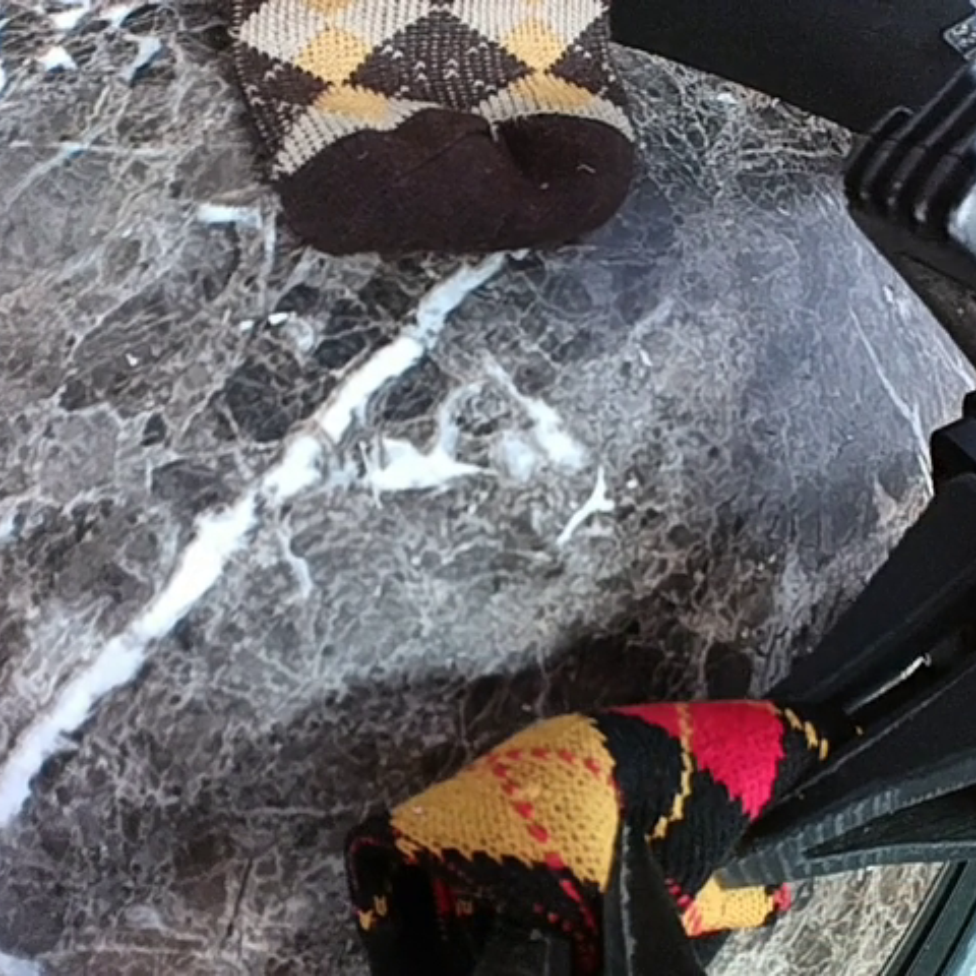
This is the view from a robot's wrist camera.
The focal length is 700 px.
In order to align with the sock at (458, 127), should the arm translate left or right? left
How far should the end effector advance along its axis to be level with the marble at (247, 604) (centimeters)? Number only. 1.9
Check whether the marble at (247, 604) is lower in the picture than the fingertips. no
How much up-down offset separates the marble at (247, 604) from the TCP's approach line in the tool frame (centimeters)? up: 3.2
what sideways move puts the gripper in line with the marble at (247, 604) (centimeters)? left: 5.1
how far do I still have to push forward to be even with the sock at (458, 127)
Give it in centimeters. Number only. 6.8
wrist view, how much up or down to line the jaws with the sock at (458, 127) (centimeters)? up: 10.1
